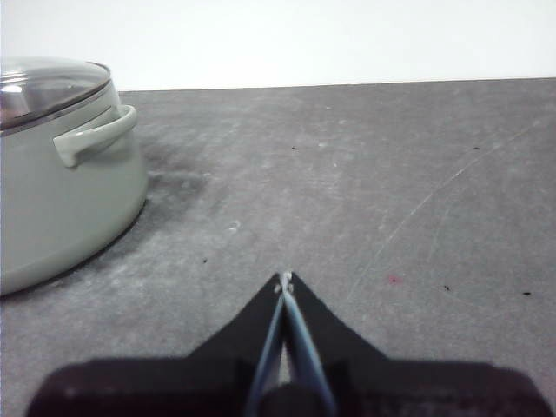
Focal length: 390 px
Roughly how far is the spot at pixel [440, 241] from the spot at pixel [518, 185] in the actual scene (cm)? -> 12.8 centimetres.
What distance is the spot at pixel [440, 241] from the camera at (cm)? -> 33.0 centimetres.
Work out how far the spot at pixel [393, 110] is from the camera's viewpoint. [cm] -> 59.9 centimetres.
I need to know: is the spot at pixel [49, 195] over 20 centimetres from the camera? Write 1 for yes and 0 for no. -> 1
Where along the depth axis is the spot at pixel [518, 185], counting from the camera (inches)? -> 15.4 inches.
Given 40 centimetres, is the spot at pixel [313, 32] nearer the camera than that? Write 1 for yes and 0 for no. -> 0
